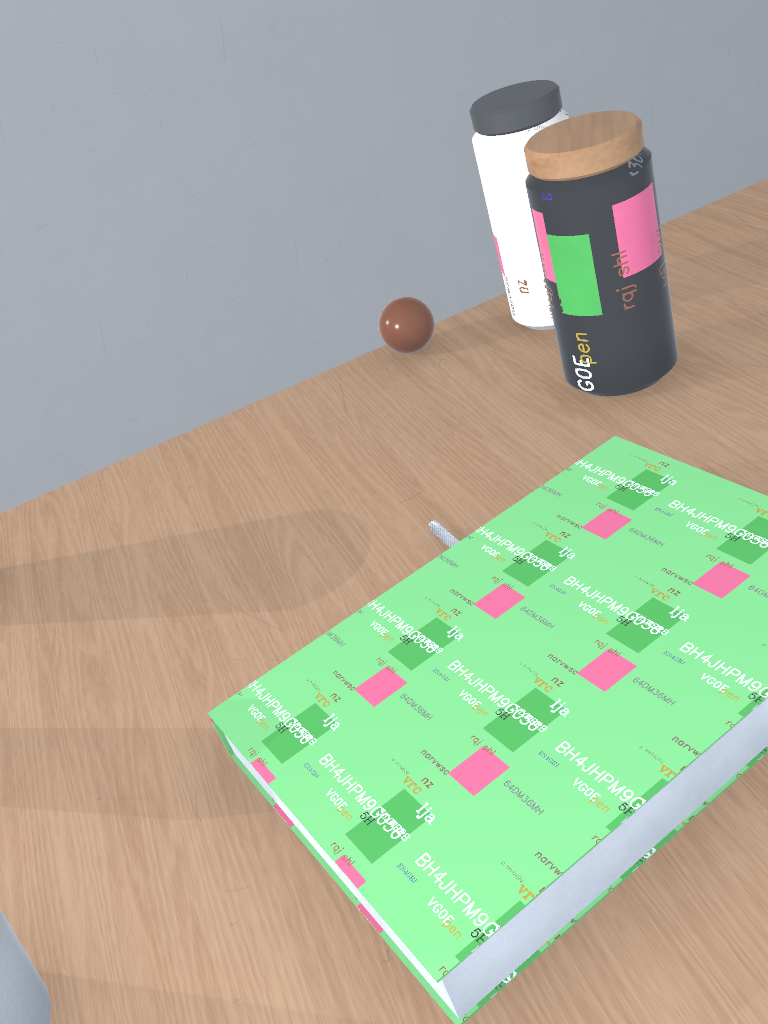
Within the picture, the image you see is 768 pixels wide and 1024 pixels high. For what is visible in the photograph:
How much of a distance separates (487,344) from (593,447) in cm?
16.5

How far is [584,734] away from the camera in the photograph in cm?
37.8

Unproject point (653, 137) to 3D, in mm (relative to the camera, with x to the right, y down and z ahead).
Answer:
(280, -389, 1070)

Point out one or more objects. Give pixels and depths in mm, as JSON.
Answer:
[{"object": "book", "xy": [524, 714], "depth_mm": 394}]

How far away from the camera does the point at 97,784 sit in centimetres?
46.9

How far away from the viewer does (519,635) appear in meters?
0.430

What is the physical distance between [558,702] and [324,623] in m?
0.158

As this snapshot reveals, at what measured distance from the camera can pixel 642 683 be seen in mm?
390

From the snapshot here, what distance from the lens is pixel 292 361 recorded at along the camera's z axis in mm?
1040

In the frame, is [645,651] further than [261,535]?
No

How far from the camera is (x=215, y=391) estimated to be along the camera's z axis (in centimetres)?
102.6

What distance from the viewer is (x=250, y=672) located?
1.650 ft

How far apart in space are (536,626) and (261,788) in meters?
0.135

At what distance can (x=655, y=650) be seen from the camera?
0.402 meters

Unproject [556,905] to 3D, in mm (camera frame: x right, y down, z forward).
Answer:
(57, 131, 342)

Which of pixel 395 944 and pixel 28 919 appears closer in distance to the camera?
pixel 395 944

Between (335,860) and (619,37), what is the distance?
905mm

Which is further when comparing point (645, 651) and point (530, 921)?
point (645, 651)
